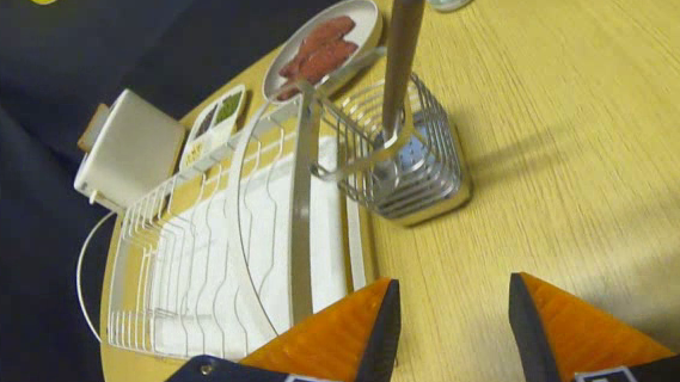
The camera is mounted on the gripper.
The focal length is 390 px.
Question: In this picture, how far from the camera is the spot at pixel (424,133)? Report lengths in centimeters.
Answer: ~24.0 centimeters

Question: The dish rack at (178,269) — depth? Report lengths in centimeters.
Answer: ~51.0 centimeters

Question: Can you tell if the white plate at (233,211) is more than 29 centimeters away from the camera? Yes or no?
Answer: no

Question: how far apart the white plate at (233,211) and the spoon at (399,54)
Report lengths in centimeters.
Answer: ~12.3 centimeters

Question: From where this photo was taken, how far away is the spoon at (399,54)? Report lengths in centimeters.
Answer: ~15.8 centimeters

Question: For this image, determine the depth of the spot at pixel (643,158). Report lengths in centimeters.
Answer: ~18.1 centimeters

